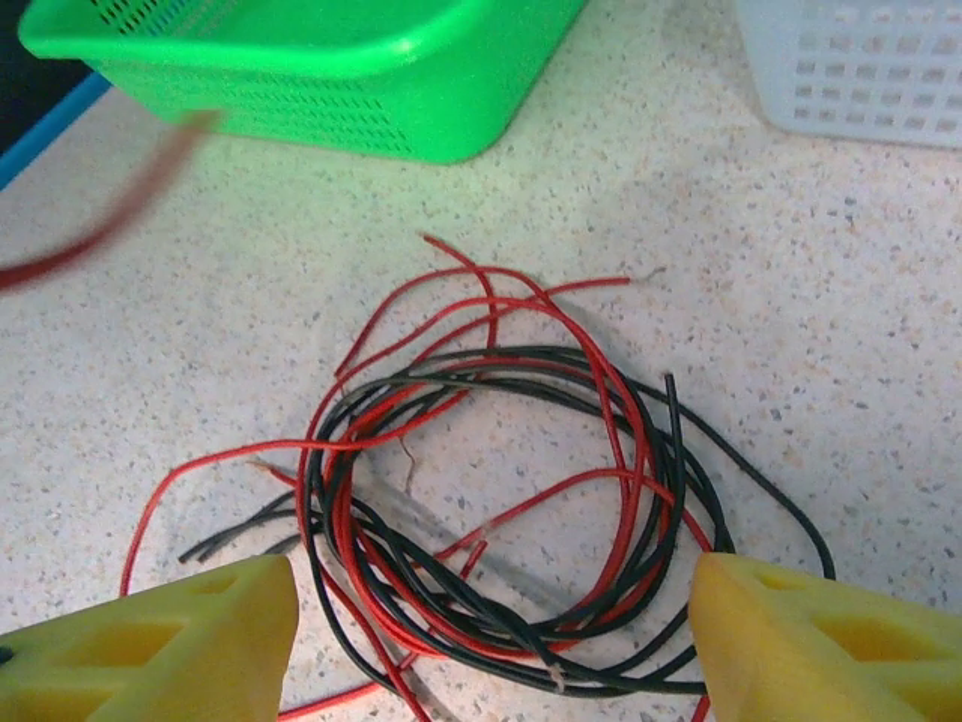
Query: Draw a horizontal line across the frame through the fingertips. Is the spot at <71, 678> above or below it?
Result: Below.
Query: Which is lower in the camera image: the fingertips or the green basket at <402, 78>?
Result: The fingertips.
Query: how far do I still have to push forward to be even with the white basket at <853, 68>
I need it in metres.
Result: 0.175 m.
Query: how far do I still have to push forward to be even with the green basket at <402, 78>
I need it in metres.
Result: 0.220 m.
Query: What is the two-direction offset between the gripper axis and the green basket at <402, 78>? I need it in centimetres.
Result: 3.8 cm to the left and 7.2 cm up.
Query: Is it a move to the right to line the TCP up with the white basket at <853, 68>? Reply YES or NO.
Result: YES.
